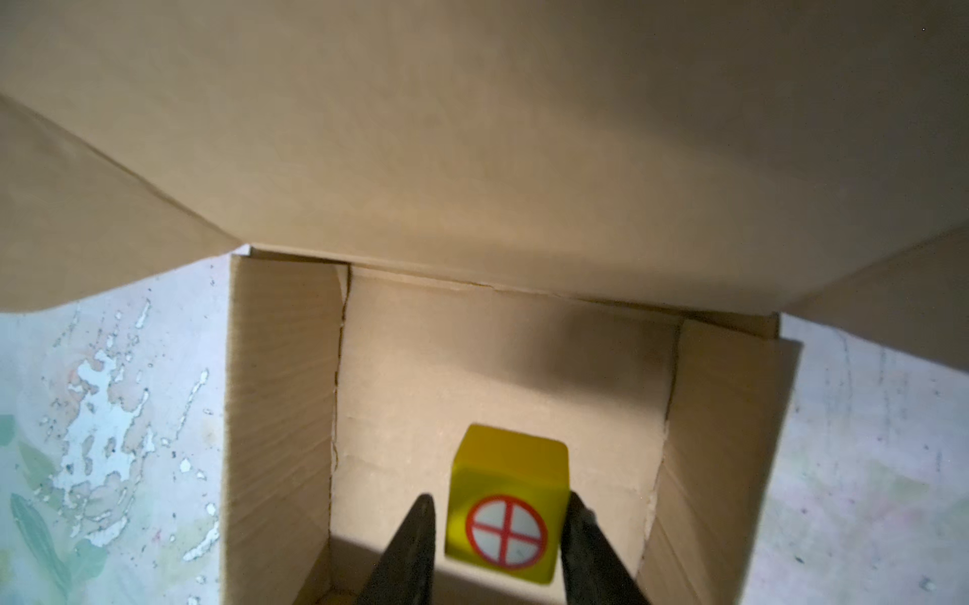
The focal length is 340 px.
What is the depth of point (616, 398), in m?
0.139
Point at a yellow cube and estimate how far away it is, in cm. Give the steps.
Position in the image: (508, 467)
Endpoints: (449, 493), (565, 515)
Size in pixels = sqrt((565 - 449)^2 + (515 - 493)^2) = 118 px
True size ≈ 2.8 cm
Distance from the camera = focal length * true size / size in pixels = 340 * 2.8 / 118 = 8.1 cm
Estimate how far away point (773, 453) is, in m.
0.085
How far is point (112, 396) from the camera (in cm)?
18.5
